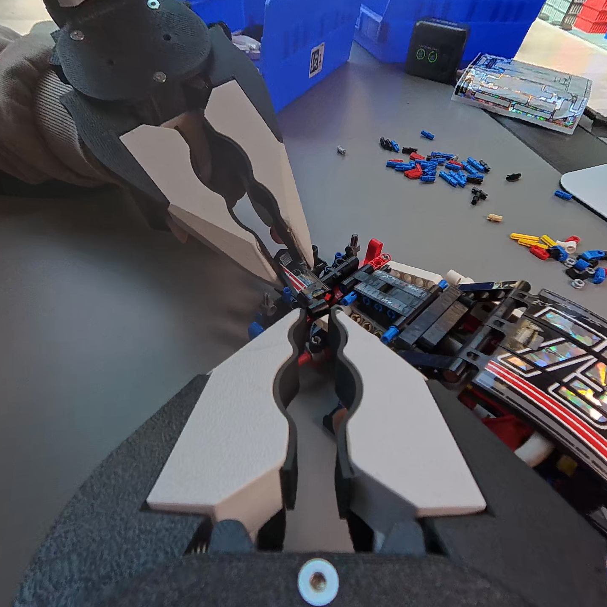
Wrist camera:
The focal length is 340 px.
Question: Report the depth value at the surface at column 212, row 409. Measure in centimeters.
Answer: 8.3

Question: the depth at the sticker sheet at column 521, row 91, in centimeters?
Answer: 47.4

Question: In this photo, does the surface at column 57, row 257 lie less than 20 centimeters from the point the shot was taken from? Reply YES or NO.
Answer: NO

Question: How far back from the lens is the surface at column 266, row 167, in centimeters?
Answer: 17.9

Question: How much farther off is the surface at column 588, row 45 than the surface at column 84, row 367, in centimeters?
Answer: 349.3

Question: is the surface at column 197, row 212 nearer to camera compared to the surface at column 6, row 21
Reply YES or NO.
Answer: YES

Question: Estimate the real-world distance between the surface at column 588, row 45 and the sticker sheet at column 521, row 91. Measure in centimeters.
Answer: 476.1

